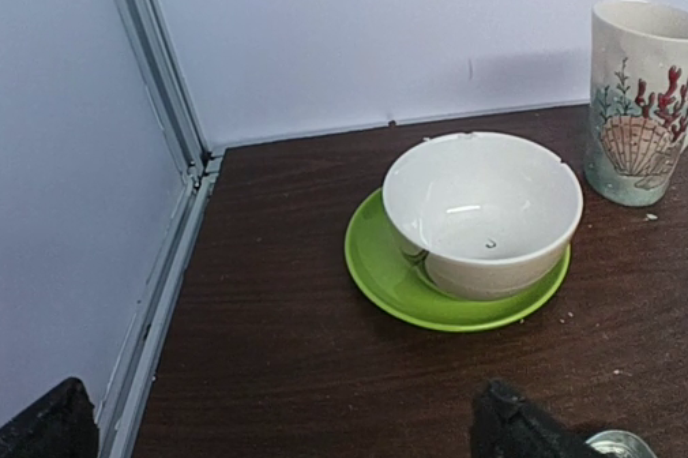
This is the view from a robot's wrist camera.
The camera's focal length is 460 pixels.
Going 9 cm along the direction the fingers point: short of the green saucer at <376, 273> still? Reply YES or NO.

YES

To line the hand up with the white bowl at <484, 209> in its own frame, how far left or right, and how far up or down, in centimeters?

13.5 cm right, 5.3 cm down

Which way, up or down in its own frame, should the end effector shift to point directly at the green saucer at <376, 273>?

down

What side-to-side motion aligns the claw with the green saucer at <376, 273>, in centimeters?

6.0 cm right

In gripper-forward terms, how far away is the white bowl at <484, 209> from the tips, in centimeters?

19.1 cm

